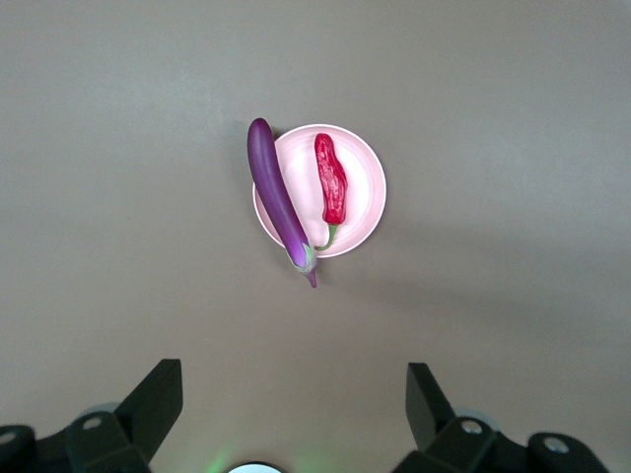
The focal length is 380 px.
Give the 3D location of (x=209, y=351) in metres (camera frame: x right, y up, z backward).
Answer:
(-0.186, -0.188, -0.648)

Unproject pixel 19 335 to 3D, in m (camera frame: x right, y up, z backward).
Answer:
(-0.506, -0.160, -0.640)

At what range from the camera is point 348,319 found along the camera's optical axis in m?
0.637

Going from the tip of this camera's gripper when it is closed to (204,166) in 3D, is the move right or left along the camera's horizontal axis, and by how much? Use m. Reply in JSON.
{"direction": "left", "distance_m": 0.165}

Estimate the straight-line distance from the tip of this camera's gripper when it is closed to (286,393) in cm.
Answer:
54.2

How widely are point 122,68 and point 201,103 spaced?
0.408 ft

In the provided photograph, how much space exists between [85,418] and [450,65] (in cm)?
60.6

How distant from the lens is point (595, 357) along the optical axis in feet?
2.145

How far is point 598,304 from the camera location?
0.635 m

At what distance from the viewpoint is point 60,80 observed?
56.0 centimetres

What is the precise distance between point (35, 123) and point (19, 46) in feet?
0.349

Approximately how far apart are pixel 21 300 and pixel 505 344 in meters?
0.816

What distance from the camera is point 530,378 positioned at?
0.661 meters

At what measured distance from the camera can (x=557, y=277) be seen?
625 mm

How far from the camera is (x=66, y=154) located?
58.1 cm

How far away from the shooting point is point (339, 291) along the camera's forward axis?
627 mm

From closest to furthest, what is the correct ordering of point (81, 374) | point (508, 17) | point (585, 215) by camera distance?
point (508, 17) < point (585, 215) < point (81, 374)

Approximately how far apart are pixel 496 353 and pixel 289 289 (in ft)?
1.217

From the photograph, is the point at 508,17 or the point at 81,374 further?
the point at 81,374

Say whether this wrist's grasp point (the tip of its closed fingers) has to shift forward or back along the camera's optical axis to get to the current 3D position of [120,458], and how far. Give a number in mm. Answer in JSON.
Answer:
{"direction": "back", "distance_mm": 81}

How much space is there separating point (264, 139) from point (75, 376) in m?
0.531

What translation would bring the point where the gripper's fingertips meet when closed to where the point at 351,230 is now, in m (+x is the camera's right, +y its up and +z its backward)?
(0.062, 0.079, -0.435)

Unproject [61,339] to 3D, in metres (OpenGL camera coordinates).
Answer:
(-0.436, -0.168, -0.643)

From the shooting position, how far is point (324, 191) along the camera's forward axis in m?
0.563

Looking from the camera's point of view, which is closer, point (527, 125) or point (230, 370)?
point (527, 125)

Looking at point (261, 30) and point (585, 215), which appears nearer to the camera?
point (261, 30)

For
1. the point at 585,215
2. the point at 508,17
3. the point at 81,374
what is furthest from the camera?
the point at 81,374
